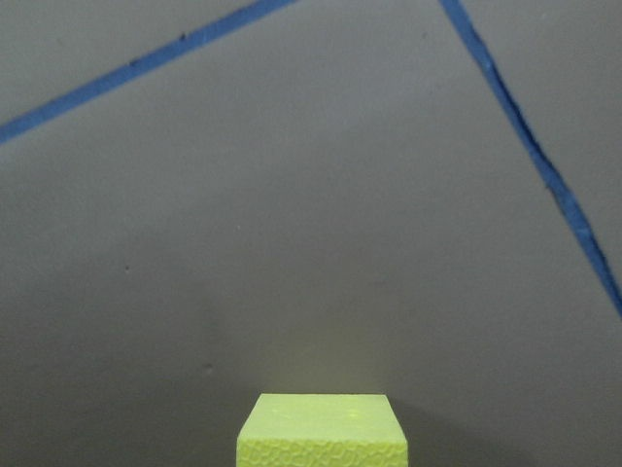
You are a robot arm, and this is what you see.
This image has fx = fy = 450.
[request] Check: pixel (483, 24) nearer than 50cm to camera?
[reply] Yes
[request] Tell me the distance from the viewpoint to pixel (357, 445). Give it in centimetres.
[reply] 15.7cm
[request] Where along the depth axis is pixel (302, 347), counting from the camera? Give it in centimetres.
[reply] 22.2cm
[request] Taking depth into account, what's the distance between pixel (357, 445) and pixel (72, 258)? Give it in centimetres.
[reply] 16.9cm
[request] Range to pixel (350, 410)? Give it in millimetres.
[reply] 194mm
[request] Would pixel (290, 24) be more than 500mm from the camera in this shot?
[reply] No
